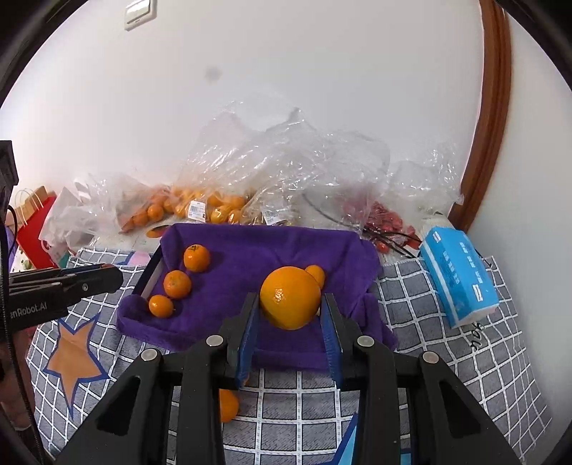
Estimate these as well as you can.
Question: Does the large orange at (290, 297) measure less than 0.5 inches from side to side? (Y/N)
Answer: N.

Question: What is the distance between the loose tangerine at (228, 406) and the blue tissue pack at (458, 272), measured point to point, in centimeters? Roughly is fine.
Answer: Approximately 33 centimeters.

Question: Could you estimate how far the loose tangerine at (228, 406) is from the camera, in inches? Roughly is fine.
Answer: Approximately 7 inches.

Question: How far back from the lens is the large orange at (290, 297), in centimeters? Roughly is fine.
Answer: Approximately 11 centimeters.

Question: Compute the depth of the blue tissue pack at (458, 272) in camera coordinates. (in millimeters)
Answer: Approximately 240 millimeters.

